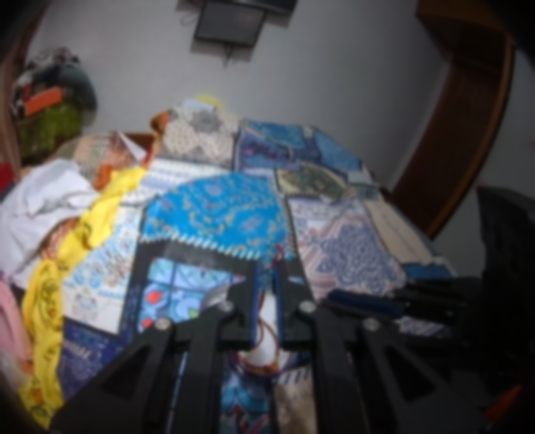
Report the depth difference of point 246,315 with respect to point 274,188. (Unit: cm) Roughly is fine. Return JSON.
{"value_cm": -38}
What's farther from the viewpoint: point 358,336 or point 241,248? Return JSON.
{"value": "point 241,248"}
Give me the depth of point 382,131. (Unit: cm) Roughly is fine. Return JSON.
{"value_cm": 164}
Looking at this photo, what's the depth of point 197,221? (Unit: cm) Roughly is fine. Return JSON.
{"value_cm": 27}
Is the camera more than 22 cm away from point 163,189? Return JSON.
{"value": true}
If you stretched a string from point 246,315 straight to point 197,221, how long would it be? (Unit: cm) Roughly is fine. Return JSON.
{"value_cm": 21}
